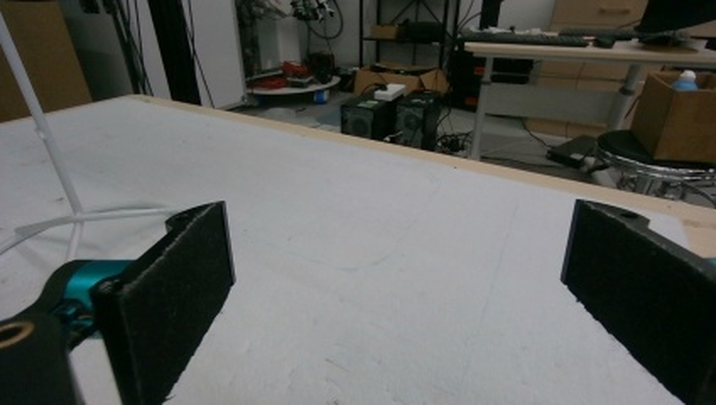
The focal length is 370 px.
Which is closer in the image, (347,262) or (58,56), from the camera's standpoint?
(347,262)

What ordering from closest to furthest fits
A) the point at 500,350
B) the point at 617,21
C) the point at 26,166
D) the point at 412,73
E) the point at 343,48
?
the point at 500,350
the point at 26,166
the point at 617,21
the point at 412,73
the point at 343,48

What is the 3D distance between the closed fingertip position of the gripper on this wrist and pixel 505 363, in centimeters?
12.8

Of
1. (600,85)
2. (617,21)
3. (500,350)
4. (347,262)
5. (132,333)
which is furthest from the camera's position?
(600,85)

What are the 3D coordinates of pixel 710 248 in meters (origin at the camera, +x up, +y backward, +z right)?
(-0.036, -0.277, 0.268)

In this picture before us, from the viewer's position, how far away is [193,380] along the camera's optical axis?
179 millimetres

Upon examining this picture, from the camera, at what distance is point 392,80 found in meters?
2.479

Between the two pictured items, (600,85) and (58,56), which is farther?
(600,85)

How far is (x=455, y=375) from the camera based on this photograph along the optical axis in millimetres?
183

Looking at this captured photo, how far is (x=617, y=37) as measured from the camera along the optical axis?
1.355 m

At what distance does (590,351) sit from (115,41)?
2.340 m

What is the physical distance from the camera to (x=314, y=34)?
3.418 metres

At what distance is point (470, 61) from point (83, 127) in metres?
2.511

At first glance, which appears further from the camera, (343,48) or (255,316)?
(343,48)

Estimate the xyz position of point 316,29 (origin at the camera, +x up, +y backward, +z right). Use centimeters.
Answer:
(159.6, -338.5, -37.9)

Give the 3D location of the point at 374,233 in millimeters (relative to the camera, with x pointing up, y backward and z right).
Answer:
(-25, -290, 13)

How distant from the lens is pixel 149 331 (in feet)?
0.220

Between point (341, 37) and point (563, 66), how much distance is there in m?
1.941

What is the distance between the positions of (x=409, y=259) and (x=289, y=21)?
3141mm

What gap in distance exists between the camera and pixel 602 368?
18.6 cm

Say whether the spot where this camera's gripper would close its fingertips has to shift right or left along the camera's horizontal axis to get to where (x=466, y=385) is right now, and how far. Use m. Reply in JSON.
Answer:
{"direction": "right", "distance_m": 0.044}

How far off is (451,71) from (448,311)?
2.705m

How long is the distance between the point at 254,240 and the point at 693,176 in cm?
112.3

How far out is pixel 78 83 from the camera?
155.5cm

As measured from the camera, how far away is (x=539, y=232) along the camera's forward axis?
0.960 feet

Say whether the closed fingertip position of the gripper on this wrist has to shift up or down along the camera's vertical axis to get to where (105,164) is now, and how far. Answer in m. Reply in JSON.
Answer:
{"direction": "up", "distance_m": 0.048}

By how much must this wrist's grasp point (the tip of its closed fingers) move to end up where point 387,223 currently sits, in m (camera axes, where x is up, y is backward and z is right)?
(-0.011, -0.191, 0.016)
